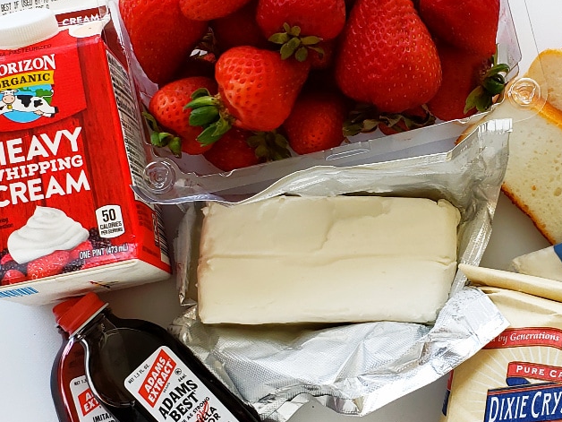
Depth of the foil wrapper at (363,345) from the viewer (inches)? 16.1
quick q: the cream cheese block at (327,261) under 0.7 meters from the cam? Yes.
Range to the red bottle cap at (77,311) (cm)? 39.1
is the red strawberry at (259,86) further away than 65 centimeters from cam No.
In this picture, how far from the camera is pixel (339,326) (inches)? 16.5
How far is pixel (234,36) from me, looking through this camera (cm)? 37.5
